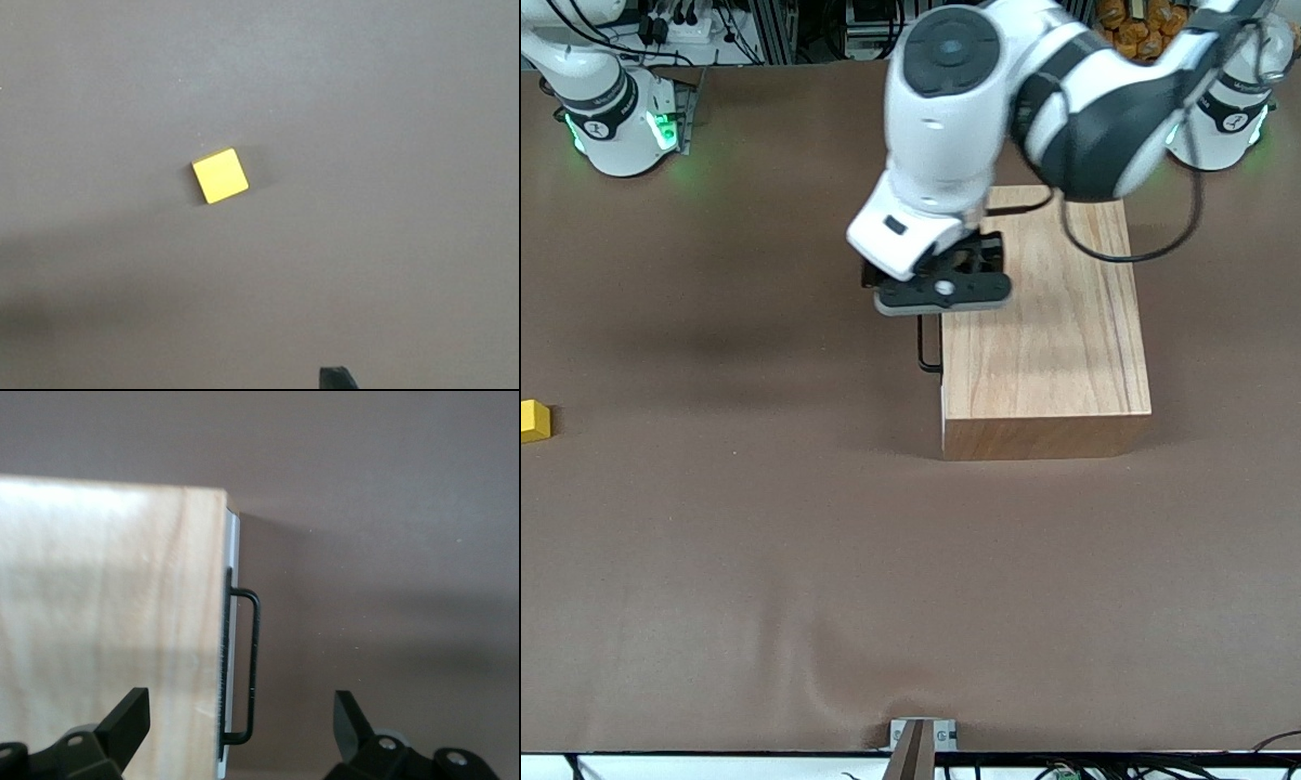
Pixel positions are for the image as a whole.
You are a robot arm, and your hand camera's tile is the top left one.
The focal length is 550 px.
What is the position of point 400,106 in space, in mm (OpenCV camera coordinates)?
(171, -109, 693)

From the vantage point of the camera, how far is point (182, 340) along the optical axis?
2.268ft

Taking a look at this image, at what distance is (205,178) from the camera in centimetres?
65.8

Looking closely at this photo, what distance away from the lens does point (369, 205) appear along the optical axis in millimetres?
703

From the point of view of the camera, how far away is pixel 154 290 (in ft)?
2.225

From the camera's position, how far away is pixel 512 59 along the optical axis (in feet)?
2.314

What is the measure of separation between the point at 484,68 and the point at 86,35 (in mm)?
488

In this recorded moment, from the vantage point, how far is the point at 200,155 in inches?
26.20

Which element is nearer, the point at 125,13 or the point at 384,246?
the point at 125,13

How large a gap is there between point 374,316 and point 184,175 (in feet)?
0.994

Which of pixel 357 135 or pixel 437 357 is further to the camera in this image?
pixel 437 357

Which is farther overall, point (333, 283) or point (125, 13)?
point (333, 283)

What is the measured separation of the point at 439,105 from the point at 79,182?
0.453m

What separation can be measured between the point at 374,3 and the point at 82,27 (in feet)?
1.158

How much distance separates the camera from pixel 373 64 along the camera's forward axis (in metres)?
0.681

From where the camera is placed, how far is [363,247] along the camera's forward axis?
70.9 cm

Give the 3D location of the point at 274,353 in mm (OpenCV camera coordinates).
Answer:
(17, 203, 710)

